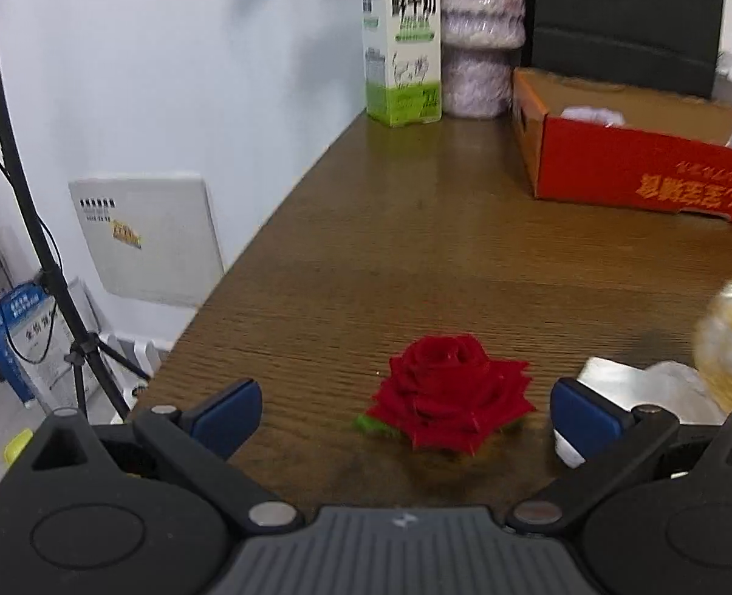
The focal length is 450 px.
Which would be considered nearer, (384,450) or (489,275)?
(384,450)

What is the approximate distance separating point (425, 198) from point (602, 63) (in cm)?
33.0

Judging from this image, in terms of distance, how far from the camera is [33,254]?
1126 mm

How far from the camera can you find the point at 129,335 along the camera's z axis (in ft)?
3.915

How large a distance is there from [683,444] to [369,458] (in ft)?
0.397

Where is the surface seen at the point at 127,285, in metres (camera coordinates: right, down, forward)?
(-0.620, -0.022, 1.061)

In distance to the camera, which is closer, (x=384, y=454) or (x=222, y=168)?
(x=384, y=454)

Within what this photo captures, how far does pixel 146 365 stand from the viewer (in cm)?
113.1

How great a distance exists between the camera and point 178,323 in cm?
110.8

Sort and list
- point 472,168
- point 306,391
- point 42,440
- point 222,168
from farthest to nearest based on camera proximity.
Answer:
point 222,168 → point 472,168 → point 306,391 → point 42,440

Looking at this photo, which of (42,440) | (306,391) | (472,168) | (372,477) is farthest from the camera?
(472,168)

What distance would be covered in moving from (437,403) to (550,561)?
106 millimetres

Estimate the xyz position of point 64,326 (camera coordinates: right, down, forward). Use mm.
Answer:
(-832, 92, 1045)

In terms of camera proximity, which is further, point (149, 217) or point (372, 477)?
point (149, 217)

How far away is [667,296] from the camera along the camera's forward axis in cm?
23.6

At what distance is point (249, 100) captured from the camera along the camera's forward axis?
27.96 inches

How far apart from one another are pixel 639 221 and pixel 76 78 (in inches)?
40.59

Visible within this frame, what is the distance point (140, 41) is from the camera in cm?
67.2

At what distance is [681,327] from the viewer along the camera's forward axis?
0.213 m

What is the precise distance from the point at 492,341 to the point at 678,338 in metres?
0.108

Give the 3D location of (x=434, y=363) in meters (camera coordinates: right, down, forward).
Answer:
(0.025, 0.024, 0.163)

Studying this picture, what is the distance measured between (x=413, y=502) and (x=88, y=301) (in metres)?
1.312

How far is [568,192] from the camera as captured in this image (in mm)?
330
